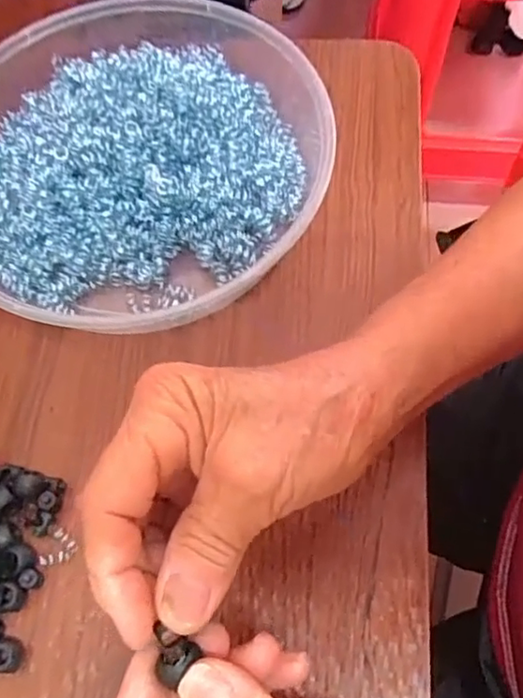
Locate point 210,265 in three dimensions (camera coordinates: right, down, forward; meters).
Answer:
(-0.028, -0.046, 0.340)

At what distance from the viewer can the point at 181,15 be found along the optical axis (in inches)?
15.75

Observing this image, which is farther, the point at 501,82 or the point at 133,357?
the point at 501,82

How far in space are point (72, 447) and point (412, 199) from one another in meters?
0.238

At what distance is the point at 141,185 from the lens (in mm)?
339

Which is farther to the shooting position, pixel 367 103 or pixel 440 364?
pixel 367 103

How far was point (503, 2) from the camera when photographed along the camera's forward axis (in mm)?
1139

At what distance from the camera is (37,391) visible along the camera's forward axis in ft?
1.060

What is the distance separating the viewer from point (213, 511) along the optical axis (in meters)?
0.188

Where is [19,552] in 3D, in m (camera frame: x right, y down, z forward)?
(-0.112, 0.094, 0.274)

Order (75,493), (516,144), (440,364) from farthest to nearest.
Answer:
(516,144) → (75,493) → (440,364)

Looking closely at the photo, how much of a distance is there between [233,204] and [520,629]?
27.9 cm

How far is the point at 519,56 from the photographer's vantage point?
4.055 ft

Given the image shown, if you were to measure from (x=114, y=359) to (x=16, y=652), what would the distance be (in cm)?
14.8

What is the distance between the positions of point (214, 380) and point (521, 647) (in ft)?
0.816

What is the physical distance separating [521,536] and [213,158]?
270 mm

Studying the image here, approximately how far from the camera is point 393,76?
0.410 meters

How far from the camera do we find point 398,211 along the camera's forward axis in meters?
0.360

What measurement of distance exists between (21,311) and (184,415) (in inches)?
5.97

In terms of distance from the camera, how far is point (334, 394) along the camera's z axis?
0.635 ft

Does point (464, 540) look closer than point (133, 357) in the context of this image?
No

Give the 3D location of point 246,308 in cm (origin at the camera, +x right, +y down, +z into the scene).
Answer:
(-0.8, -2.2, 34.0)

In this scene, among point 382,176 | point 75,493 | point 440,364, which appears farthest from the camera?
point 382,176
